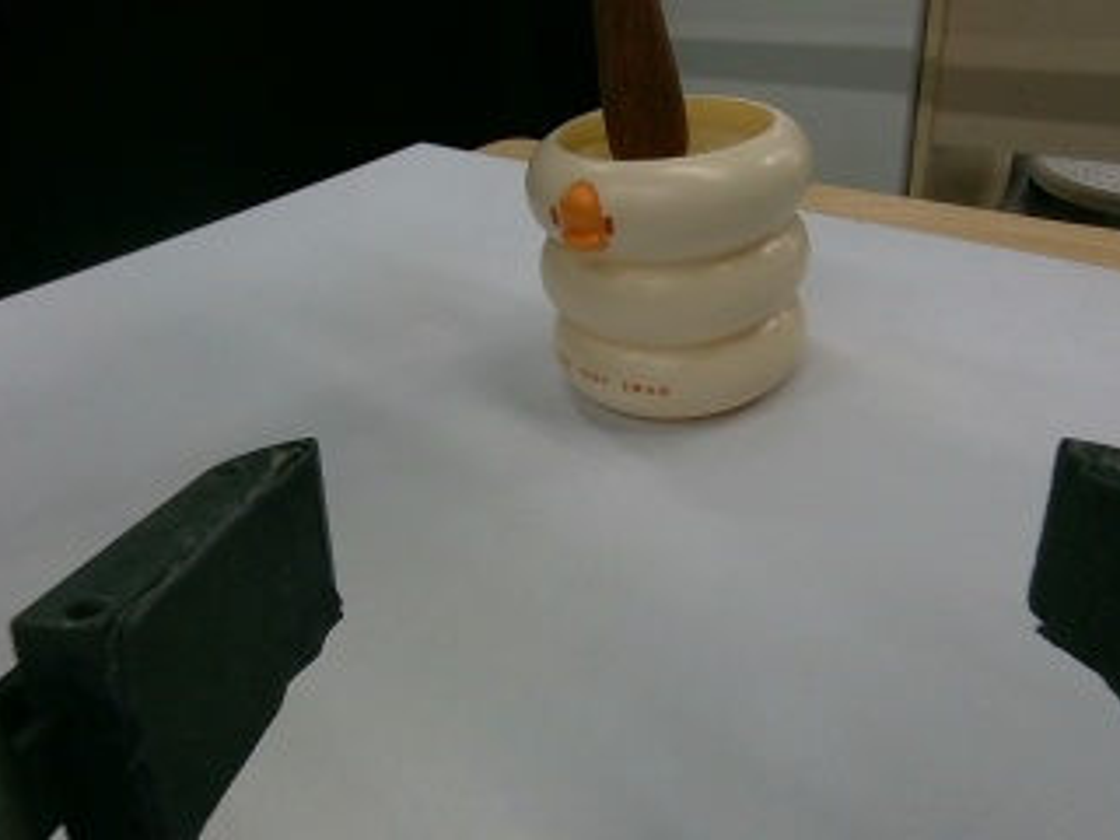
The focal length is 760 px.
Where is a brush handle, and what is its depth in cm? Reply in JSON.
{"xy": [642, 92], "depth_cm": 26.3}
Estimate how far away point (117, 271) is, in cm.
48.8
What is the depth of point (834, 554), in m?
0.231
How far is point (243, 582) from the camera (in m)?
0.069
